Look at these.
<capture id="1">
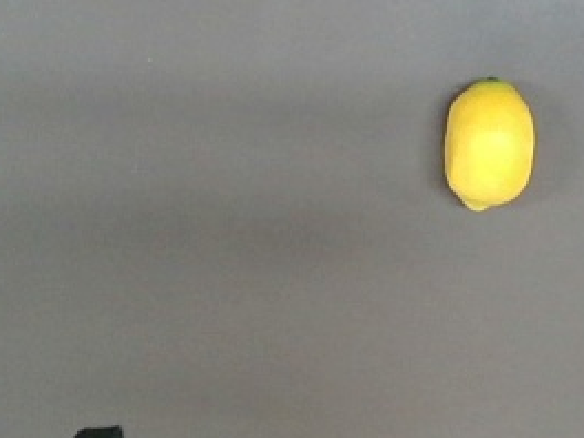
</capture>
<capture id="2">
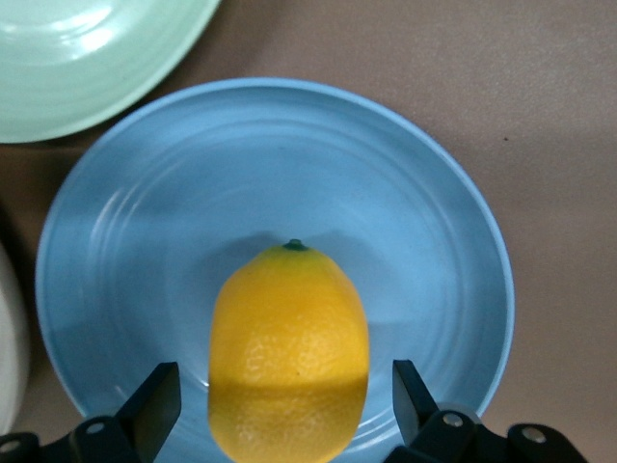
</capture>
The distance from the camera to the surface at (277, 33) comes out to 0.145 m.
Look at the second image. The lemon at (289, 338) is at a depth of 0.118 m.
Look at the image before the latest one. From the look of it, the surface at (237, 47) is 0.614 m from the camera.
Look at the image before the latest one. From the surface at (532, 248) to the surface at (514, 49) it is 0.148 m.
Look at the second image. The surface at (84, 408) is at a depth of 0.168 m.
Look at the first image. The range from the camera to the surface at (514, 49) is 0.584 m.
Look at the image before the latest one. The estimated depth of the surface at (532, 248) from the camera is 0.619 m.
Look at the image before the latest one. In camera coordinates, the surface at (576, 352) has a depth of 0.633 m.
